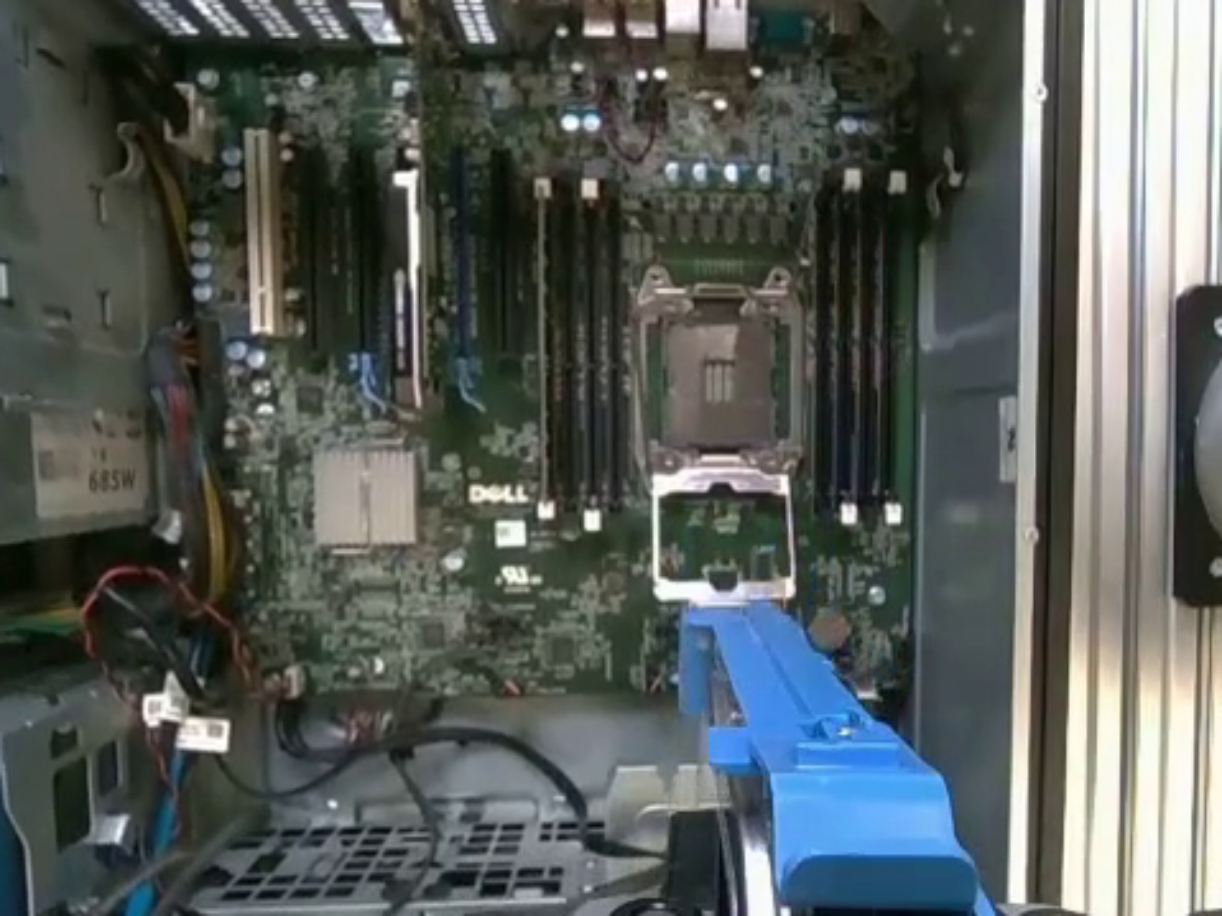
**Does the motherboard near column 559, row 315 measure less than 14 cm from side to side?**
Nope

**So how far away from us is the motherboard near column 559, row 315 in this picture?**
It's roughly 45.5 cm from the lens.

